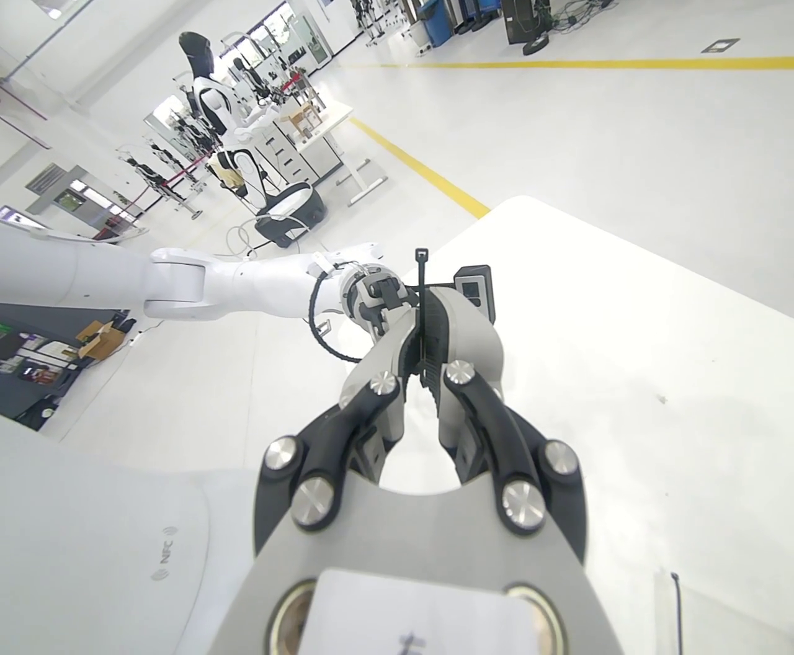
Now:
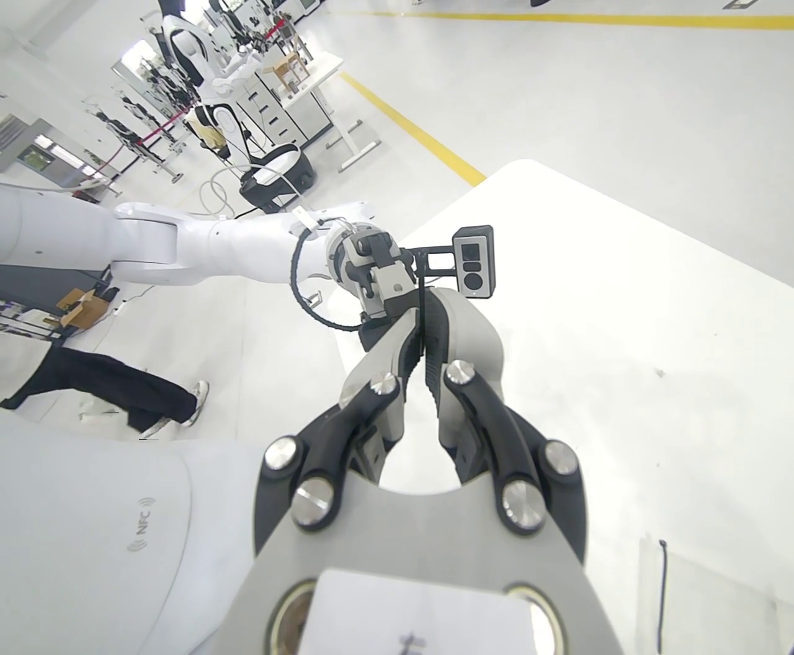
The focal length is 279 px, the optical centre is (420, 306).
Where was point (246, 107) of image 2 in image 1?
[263, 151]
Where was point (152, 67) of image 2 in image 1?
[180, 117]
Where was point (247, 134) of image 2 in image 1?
[263, 174]
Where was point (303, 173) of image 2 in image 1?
[315, 208]
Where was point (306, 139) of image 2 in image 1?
[317, 178]
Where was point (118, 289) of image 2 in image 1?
[134, 320]
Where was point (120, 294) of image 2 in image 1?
[136, 326]
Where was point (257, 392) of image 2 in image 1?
[265, 423]
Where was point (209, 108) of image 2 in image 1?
[231, 153]
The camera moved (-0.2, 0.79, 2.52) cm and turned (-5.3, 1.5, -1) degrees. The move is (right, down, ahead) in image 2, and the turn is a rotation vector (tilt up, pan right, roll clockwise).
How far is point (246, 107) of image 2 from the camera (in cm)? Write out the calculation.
Same point in image 1: (263, 151)
Lens distortion: small
Corrected for the turn = (263, 151) rotated by (5.3, -1.5, 1) degrees = (247, 109)
Shift in y = 109 - 107 = 2 px, too small to triangulate
Depth by eye ≈ 286.7 cm
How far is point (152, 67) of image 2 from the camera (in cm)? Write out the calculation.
Same point in image 1: (180, 117)
Lens distortion: small
Corrected for the turn = (180, 117) rotated by (5.3, -1.5, 1) degrees = (152, 67)
Shift in x = 152 - 152 = 0 px, too small to triangulate
Depth by eye ≈ 434.7 cm
